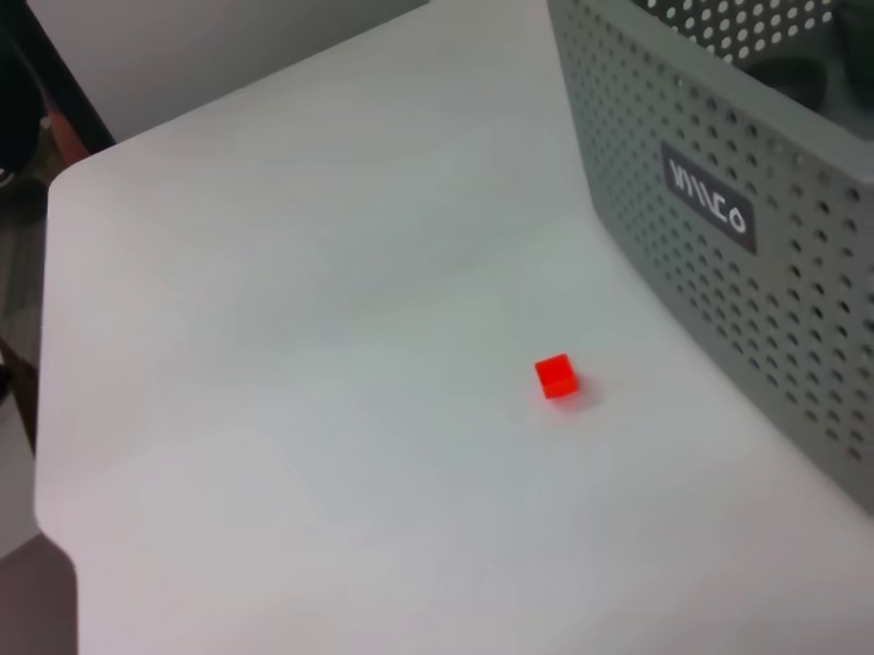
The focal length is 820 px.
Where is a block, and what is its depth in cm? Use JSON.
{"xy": [556, 377], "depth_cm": 37.5}
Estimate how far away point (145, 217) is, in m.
0.618
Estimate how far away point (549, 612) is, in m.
0.315
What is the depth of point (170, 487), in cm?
42.0
